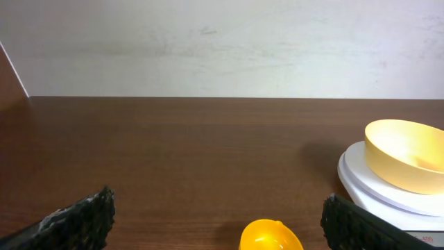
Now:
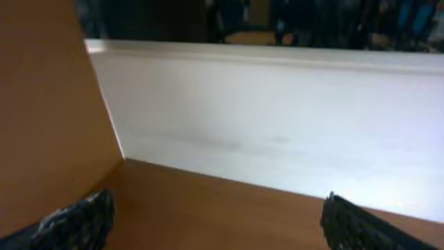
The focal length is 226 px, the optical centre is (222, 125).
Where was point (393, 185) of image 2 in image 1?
[315, 67]
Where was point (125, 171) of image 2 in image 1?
[27, 106]
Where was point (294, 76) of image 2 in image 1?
out of view
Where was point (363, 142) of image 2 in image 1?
[284, 21]
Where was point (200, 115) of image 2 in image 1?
[115, 15]
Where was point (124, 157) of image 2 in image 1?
[28, 95]
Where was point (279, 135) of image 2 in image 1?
[205, 27]
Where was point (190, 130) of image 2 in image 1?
[105, 38]
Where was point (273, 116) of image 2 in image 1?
[195, 3]
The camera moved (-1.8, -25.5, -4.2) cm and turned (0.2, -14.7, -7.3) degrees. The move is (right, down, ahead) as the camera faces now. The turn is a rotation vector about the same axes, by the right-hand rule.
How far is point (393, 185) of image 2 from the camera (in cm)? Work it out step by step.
In image 1: (315, 67)
Lens distortion: small
Corrected for the turn = (315, 67) rotated by (-0.2, 14.7, 7.3) degrees = (401, 77)
Parallax in y = 77 - 185 = -108 px
Pixels from centre = 77 - 125 = -48 px
Depth = (focal length * move down - pixels from centre * move ahead) / parallax = (226 * (-25.5) - (-48) * (-4.2)) / (-108) = (-5763 - 201.6) / (-108) = -5964.6 / (-108) = 55.2 cm
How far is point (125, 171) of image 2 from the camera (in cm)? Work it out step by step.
In image 1: (27, 106)
Lens distortion: small
Corrected for the turn = (27, 106) rotated by (-0.2, 14.7, 7.3) degrees = (114, 92)
Parallax in y = 92 - 171 = -79 px
Pixels from centre = 92 - 125 = -33 px
Depth = (focal length * move down - pixels from centre * move ahead) / parallax = (226 * (-25.5) - (-33) * (-4.2)) / (-79) = (-5763 - 138.6) / (-79) = -5901.6 / (-79) = 74.7 cm
